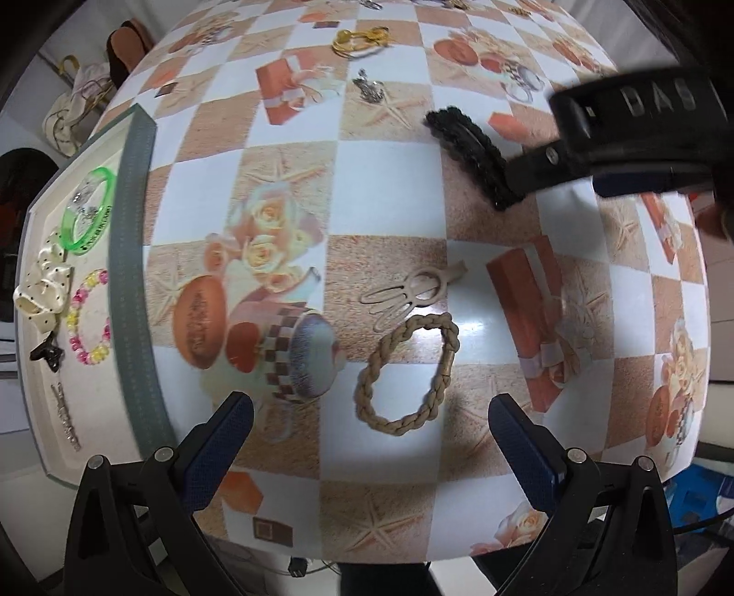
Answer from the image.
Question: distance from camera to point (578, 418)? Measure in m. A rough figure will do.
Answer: 0.13

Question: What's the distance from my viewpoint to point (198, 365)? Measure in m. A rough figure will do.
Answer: 0.14

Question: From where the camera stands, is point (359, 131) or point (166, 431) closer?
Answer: point (166, 431)

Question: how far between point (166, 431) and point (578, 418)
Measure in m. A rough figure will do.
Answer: 0.26

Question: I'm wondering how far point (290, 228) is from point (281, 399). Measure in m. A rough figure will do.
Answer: 0.09

